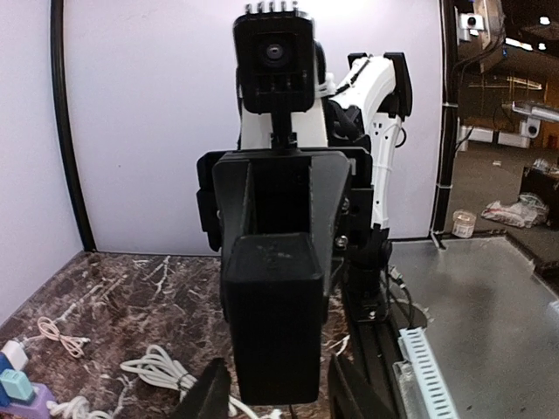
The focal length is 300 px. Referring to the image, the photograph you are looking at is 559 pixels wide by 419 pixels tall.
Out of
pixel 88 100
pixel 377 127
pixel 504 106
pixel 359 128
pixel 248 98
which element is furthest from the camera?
pixel 88 100

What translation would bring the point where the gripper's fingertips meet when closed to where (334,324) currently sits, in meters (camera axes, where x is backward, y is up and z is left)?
(-0.390, -0.140, -0.105)

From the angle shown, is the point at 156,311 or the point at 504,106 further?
the point at 504,106

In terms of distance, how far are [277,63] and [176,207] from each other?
70.0 cm

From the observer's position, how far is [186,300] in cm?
55.9

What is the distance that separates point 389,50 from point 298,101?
609 millimetres

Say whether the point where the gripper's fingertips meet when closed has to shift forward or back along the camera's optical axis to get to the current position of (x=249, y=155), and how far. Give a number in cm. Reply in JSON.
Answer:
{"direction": "forward", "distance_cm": 6.2}

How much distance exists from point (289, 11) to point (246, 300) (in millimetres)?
115

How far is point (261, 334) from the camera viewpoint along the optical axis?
78 mm

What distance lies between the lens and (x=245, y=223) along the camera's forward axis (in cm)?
12.0

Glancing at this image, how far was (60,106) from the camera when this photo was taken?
26.14 inches

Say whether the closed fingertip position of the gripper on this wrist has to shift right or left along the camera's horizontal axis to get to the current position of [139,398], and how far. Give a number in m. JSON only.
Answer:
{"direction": "left", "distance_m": 0.190}

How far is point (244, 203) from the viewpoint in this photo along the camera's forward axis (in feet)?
0.418

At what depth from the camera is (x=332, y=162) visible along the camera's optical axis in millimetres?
139

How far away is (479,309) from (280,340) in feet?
1.856

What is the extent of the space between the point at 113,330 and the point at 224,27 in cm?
67.9

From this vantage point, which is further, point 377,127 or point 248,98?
point 377,127

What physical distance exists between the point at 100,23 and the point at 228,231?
829 millimetres

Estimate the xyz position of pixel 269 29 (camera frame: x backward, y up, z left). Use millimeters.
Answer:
(-110, 76, 1)

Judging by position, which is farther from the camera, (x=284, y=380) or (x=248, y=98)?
(x=248, y=98)

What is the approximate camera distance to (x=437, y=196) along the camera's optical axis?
694 millimetres

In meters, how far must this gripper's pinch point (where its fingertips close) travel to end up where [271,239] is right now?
0.045

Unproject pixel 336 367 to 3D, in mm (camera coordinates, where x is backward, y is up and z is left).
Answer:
(-88, -51, -21)

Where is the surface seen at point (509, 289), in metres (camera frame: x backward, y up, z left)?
(-0.489, -0.169, -0.510)

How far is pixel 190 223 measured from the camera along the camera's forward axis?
0.782 metres

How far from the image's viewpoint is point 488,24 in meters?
0.471

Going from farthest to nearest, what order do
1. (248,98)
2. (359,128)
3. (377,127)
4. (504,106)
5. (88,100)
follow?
(88,100) > (504,106) > (377,127) > (359,128) > (248,98)
